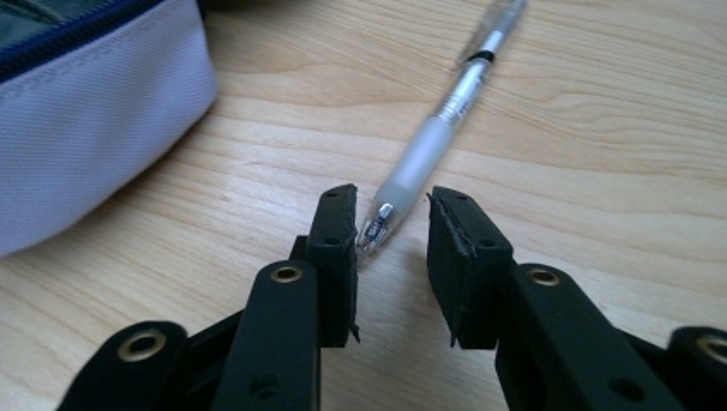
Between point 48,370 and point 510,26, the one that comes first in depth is point 48,370.
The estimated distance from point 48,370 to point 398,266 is 9.5 cm.
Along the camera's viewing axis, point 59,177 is 9.0 cm out.
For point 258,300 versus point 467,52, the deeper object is point 467,52.
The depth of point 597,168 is 13.4 cm.
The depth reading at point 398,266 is 11.2 cm.
